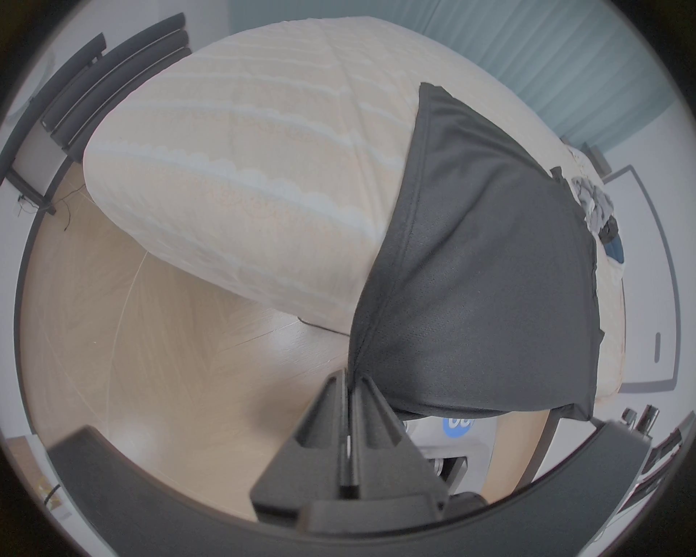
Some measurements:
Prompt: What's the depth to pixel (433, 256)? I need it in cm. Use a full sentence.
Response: From the lens, pixel (433, 256) is about 14.8 cm away.

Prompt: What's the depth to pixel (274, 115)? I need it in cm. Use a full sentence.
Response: From the lens, pixel (274, 115) is about 13.8 cm away.

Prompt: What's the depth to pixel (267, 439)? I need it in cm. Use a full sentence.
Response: From the lens, pixel (267, 439) is about 42.2 cm away.

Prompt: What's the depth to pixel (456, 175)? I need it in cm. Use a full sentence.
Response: From the lens, pixel (456, 175) is about 15.6 cm away.

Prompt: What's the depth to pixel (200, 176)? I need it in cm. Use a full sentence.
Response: From the lens, pixel (200, 176) is about 11.7 cm away.

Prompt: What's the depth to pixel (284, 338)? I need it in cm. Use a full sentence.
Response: From the lens, pixel (284, 338) is about 50.0 cm away.

